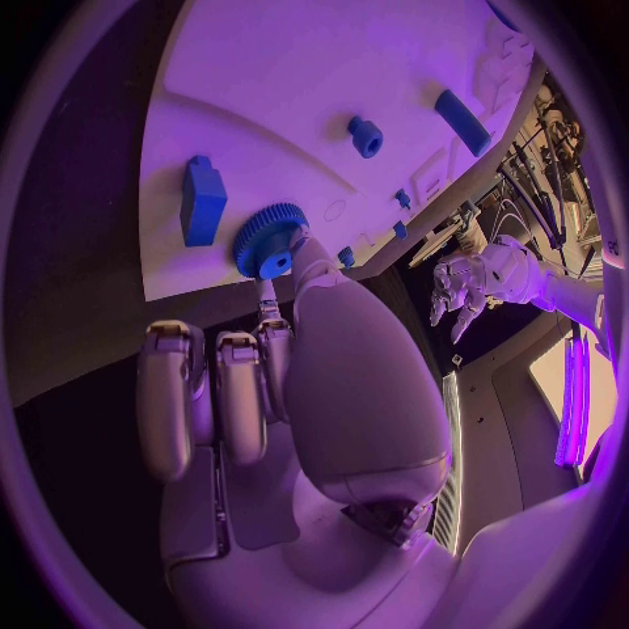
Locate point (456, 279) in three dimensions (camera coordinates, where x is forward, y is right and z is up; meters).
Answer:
(0.275, 0.291, 0.054)

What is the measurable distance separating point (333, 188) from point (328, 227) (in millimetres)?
48

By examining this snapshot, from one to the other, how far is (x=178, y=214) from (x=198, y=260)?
44 millimetres

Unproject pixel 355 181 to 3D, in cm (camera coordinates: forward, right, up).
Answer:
(12.1, 3.6, 8.3)

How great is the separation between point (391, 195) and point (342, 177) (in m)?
0.109

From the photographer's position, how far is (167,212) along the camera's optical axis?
0.220 ft

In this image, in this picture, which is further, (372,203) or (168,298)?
(372,203)

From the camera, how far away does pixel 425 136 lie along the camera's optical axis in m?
0.107

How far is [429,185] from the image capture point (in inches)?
7.14

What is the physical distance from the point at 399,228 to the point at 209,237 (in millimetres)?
301

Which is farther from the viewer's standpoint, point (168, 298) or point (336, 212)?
point (336, 212)

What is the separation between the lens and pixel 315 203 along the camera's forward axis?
129 mm

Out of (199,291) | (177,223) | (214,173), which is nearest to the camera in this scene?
(214,173)

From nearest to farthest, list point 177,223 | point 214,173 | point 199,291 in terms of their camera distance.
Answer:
point 214,173, point 177,223, point 199,291

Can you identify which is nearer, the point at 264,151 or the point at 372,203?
the point at 264,151

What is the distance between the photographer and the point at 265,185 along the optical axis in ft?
0.298

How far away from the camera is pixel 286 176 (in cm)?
9.3

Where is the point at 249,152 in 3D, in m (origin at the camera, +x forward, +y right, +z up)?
(0.068, -0.028, 0.062)

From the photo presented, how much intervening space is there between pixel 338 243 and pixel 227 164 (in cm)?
17.0

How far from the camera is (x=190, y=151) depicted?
0.169 ft

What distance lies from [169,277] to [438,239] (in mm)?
1711

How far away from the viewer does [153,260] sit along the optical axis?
0.084 m

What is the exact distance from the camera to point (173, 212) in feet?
0.229
